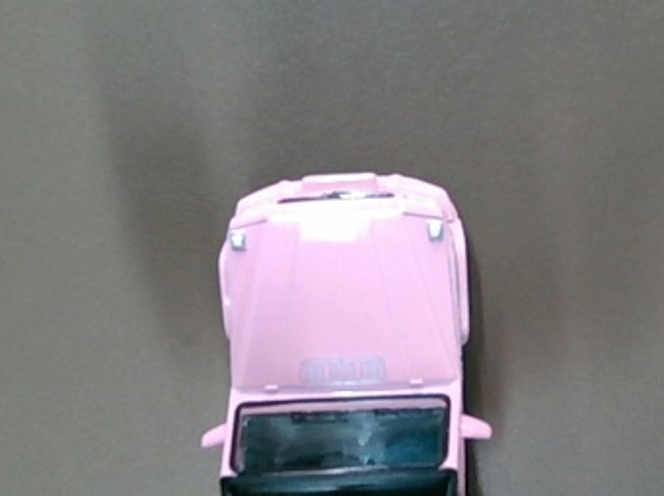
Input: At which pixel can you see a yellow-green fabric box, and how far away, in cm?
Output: There isn't a yellow-green fabric box in this view.
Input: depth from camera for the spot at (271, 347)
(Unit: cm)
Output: Around 14.7 centimeters
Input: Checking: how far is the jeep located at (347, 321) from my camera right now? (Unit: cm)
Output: Around 14.5 centimeters
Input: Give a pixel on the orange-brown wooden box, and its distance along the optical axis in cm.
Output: I can't find the orange-brown wooden box in this picture.
